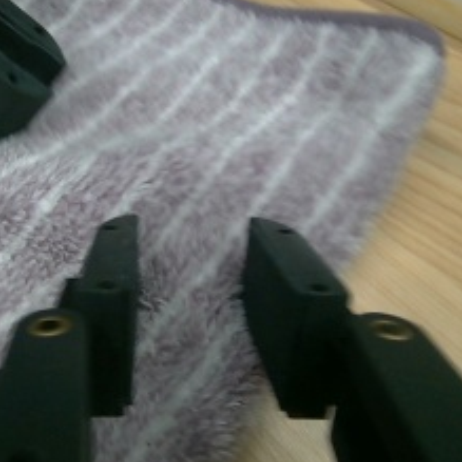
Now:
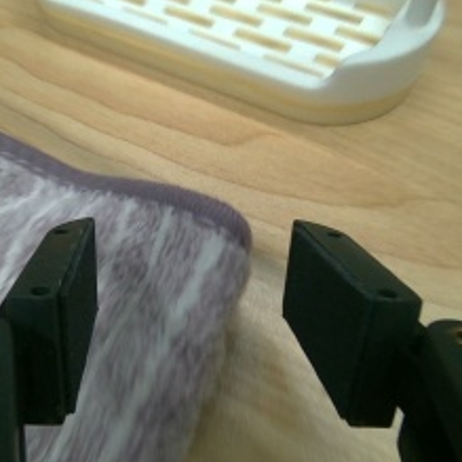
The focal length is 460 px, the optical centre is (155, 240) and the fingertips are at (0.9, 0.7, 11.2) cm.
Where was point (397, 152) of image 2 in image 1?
out of view
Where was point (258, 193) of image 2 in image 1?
[443, 101]
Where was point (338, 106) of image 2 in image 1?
out of view
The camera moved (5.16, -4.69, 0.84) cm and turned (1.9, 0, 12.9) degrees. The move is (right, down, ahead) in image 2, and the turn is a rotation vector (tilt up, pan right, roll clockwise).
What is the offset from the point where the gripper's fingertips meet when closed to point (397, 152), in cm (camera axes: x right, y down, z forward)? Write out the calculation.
Same point in image 1: out of view, so can't triangulate
Estimated depth ≈ 14.9 cm
Right of the camera = (x - centre x) * depth / focal length = (397 - 155) * 14.9 / 460 = 7.8 cm
Down from the camera = (y - centre y) * depth / focal length = (152 - 240) * 14.9 / 460 = -2.9 cm
From the fingertips = (right, down, depth) - fingertips = (7.8, -2.9, 14.9) - (0.9, 0.7, 11.2) = (6.9, -3.6, 3.7) cm
Would closing now pinch that exact spot? no
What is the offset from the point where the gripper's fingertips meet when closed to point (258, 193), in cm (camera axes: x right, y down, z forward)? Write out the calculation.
Same point in image 1: (443, 101)
Lens distortion: small
Corrected for the turn = (443, 101) rotated by (-1.9, 0, -12.9) degrees = (404, 58)
Shift in x = 404 - 258 = 146 px
Pixels from centre = 404 - 155 = 249 px
Depth = (focal length * move right - pixels from centre * move ahead) / shift = (460 * 5.16 - 249 * 0.84) / 146 = (2373.6 - 209.16) / 146 = 2164.44 / 146 = 14.8 cm
Right of the camera = (x - centre x) * depth / focal length = (258 - 155) * 14.8 / 460 = 3.3 cm
Down from the camera = (y - centre y) * depth / focal length = (193 - 240) * 14.8 / 460 = -1.5 cm
From the fingertips = (right, down, depth) - fingertips = (3.3, -1.5, 14.8) - (0.9, 0.7, 11.2) = (2.4, -2.2, 3.6) cm
Would closing now pinch that exact spot? no
